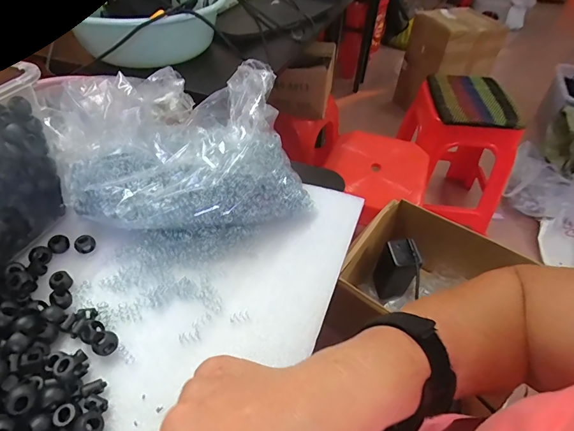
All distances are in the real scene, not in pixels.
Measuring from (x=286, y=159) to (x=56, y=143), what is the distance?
0.224 m

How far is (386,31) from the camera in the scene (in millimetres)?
2302

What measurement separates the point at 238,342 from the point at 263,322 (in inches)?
1.04

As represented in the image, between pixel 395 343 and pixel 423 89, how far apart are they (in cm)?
116.4

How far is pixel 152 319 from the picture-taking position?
0.301 meters

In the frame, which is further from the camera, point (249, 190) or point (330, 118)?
point (330, 118)

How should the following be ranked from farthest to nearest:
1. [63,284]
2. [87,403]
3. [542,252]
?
[542,252] > [63,284] > [87,403]

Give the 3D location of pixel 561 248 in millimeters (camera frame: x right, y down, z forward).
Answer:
(1041, 127, 1375)

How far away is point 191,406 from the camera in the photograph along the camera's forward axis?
0.185m

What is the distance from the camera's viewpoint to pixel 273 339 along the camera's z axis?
292mm

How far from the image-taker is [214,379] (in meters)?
0.204

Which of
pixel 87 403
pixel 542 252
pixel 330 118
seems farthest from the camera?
pixel 542 252

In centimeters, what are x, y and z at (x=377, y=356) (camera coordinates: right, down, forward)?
(5.3, 8.3, 21.3)

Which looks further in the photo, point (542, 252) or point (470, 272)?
point (542, 252)

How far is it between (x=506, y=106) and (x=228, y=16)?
80.4 cm

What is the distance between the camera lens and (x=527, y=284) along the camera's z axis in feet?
0.951

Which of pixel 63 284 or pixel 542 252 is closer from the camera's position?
pixel 63 284

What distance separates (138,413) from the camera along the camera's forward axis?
252mm

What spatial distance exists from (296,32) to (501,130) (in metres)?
0.685

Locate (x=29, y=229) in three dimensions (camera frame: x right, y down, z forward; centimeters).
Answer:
(-24.5, 1.3, 34.5)

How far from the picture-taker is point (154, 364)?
277 millimetres

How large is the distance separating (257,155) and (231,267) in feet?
0.361

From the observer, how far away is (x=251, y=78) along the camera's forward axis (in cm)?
35.9
